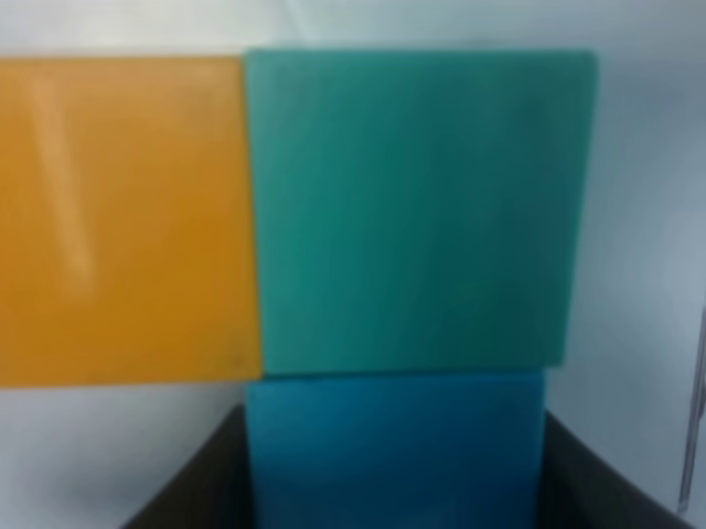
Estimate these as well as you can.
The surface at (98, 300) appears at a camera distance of 10cm.
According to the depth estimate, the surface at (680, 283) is 13cm from the camera.
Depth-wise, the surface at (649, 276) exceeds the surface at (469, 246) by 4cm.
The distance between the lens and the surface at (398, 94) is 9cm.
